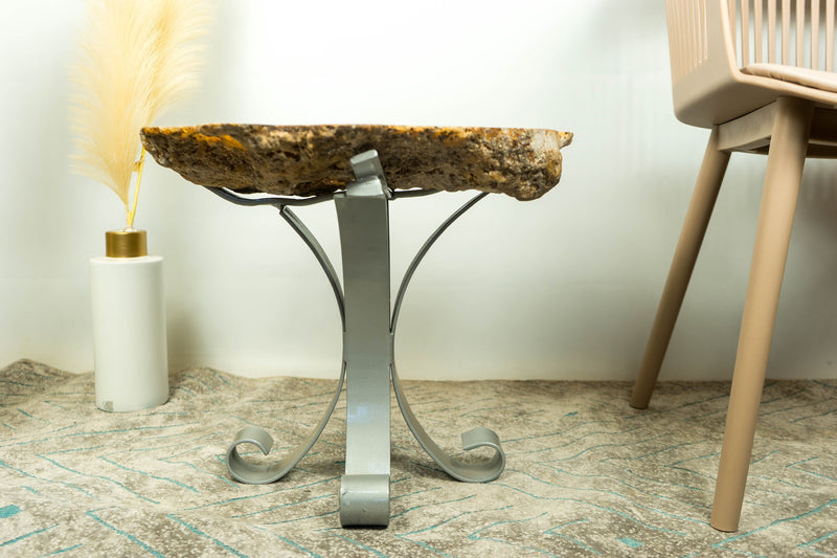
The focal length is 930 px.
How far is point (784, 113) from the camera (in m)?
0.881
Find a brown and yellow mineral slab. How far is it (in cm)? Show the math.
Position in the image: (342, 142)
Edge pixels: (144, 146), (559, 161)
Size in pixels = sqrt((559 - 144)^2 + (161 - 146)^2) = 415 px
Real size: about 39.0 cm
Distance = focal length * real size / size in pixels = 930 * 39.0 / 415 = 87.4 cm
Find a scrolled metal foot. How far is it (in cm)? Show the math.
Position in the image: (267, 444)
Edge pixels: (232, 475), (344, 379)
Size in pixels = sqrt((344 - 232)^2 + (475 - 379)^2) = 148 px
Real size: about 16.1 cm
Distance = focal length * real size / size in pixels = 930 * 16.1 / 148 = 101.2 cm
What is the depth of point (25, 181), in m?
1.444
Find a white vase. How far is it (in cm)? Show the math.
Position in the image: (128, 326)
Edge pixels: (126, 229), (132, 409)
Size in pixels = sqrt((132 - 126)^2 + (409 - 229)^2) = 180 px
Real size: about 24.8 cm
Distance = focal length * real size / size in pixels = 930 * 24.8 / 180 = 128.1 cm
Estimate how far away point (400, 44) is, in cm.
140.6
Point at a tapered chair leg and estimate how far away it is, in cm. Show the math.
Position in the image: (760, 305)
Edge pixels: (722, 528), (797, 101)
Size in pixels = sqrt((797 - 722)^2 + (528 - 101)^2) = 434 px
Real size: about 41.5 cm
Distance = focal length * real size / size in pixels = 930 * 41.5 / 434 = 88.9 cm
